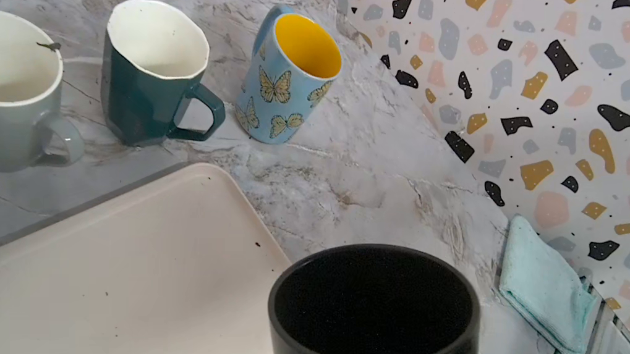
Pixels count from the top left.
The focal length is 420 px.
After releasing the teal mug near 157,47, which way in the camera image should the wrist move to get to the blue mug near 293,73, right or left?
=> right
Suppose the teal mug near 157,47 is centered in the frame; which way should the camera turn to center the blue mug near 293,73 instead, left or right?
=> right
